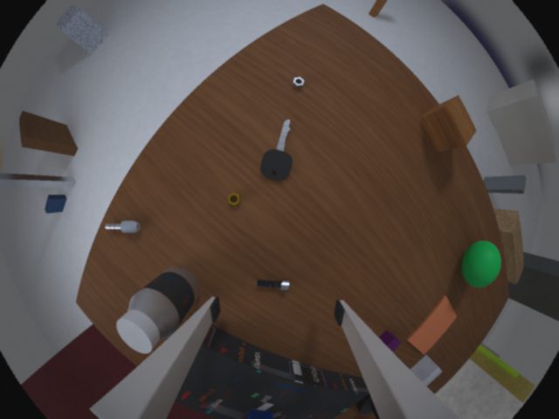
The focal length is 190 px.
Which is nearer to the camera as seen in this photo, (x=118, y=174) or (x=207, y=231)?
(x=207, y=231)

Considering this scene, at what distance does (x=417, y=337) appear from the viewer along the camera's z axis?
192 millimetres

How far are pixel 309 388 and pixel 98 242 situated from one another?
30.3 cm

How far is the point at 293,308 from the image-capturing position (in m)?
0.179

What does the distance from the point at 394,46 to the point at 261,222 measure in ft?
6.187

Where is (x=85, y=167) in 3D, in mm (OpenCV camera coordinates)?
(-1507, -329, 943)

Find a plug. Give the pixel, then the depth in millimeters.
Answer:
(125, 226), 152 millimeters

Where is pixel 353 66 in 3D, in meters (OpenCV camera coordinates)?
(0.083, -0.160, 0.166)

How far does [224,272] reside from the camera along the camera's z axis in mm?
173

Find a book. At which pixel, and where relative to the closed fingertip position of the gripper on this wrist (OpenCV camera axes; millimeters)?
(262, 383), offset (-17, 111, 14)

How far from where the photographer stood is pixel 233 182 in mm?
168

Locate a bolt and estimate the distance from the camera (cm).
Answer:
(275, 284), 16.8 cm

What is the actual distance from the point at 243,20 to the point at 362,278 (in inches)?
66.91

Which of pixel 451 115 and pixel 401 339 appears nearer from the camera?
pixel 451 115

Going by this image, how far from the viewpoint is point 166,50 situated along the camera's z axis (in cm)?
92.3

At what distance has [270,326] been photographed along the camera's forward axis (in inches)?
7.07

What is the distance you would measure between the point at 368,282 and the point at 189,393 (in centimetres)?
26.0

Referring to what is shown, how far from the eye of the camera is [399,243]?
0.596 feet

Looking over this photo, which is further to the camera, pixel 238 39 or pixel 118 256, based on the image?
pixel 238 39

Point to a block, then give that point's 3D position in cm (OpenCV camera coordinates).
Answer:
(389, 340), at (13.4, 16.0, 17.2)

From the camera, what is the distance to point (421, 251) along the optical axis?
185 millimetres

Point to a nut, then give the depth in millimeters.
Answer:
(230, 198), 164 millimeters

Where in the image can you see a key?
(278,159)
